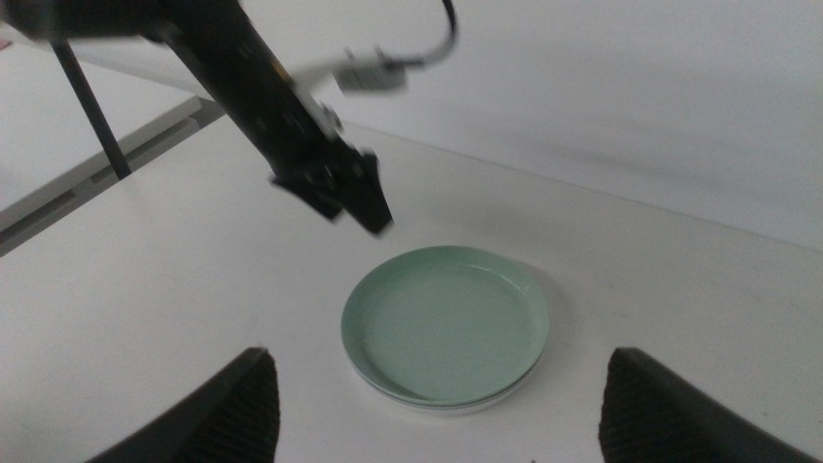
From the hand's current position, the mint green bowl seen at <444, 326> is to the right.
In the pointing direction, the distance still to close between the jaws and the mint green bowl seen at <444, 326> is 38 centimeters.
